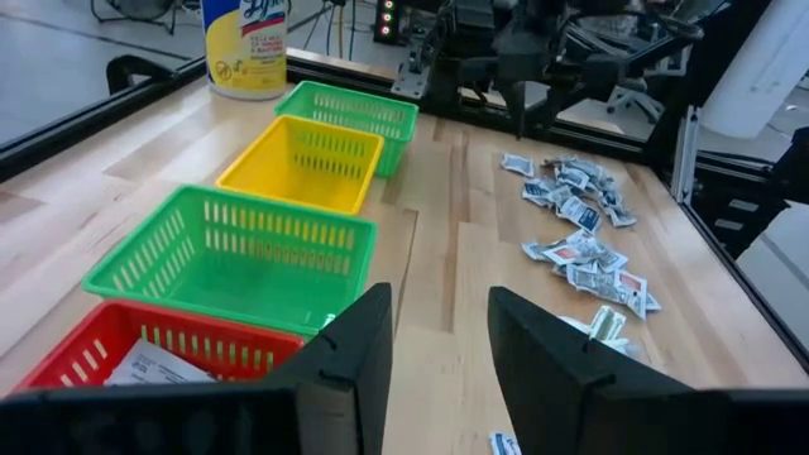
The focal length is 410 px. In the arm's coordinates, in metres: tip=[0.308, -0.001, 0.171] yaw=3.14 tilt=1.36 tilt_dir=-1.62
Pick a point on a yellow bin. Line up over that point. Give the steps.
Yellow bin: pixel (307, 164)
Going straight down, the gripper lands: below the image
Gap right in the image ≈ -0.098 m
Gap up in the image ≈ 0.339 m
Image right, in the arm's axes = (cos(yaw), sin(yaw)) = (cos(3.14), sin(3.14)) = (-1.000, 0.002)
Image up, in the arm's axes = (-sin(yaw), cos(yaw)) = (-0.002, -1.000)
Move = gap right * image right + gap up * image up = -0.098 * (-1.000, 0.002) + 0.339 * (-0.002, -1.000) = (0.097, -0.339) m
Target = tip + move = (0.308, -0.001) + (0.097, -0.339) = (0.405, -0.340) m
Length of the move = sqrt(0.097^2 + (-0.339)^2) = 0.353 m
Lined up to begin with (within 0.02 m)? 0.353 >= 0.02, so no
